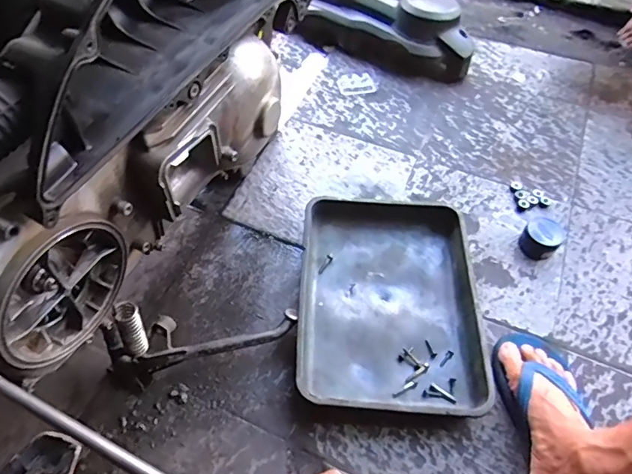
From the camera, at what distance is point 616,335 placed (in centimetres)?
75.0

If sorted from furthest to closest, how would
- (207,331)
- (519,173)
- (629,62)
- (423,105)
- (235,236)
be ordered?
(629,62) > (423,105) > (519,173) > (235,236) > (207,331)

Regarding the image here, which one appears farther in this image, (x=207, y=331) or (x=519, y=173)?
(x=519, y=173)

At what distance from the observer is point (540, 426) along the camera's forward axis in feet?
2.000

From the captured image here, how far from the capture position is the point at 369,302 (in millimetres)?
769

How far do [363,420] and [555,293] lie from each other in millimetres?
381

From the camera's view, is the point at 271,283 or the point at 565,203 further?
the point at 565,203

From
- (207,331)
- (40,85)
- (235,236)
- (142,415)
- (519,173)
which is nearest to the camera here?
(40,85)

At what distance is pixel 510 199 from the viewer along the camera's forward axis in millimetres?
896

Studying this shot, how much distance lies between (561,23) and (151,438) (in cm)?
139.8

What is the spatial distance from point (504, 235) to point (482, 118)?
30.5 cm

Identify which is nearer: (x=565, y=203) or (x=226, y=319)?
(x=226, y=319)

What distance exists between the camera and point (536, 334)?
0.748m

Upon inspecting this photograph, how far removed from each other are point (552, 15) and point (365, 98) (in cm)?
68.0

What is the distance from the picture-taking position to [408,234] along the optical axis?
32.95 inches

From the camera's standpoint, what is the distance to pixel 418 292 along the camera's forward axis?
2.562ft

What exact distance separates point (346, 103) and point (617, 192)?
0.556m

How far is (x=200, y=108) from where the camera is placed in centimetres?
44.5

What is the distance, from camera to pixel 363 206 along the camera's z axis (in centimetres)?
82.8

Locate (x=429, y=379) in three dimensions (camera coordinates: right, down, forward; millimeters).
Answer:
(165, 207, 696)

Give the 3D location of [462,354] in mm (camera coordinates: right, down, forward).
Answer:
(220, 177, 723)

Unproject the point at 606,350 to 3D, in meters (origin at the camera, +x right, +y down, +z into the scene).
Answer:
(0.438, 0.171, 0.737)

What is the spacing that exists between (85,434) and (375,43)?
1026 mm
